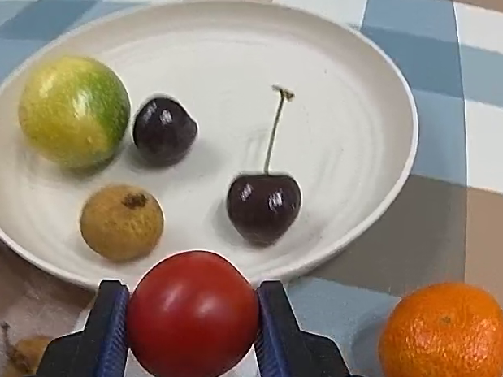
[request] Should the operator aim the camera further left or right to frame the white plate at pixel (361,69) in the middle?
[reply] right
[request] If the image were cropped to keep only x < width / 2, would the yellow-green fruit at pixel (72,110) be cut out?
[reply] no
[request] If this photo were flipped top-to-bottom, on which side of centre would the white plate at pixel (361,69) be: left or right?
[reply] right
